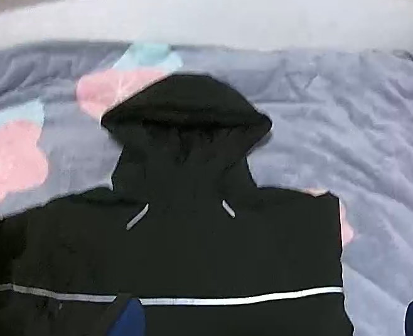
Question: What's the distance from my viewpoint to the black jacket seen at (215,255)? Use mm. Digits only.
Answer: 511

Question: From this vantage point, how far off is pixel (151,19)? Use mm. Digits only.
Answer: 807

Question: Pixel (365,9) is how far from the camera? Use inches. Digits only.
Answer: 30.4

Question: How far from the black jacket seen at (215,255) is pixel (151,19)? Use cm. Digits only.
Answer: 55.1

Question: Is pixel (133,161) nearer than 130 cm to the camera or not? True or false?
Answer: true

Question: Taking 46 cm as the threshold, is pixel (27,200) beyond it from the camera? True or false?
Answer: true

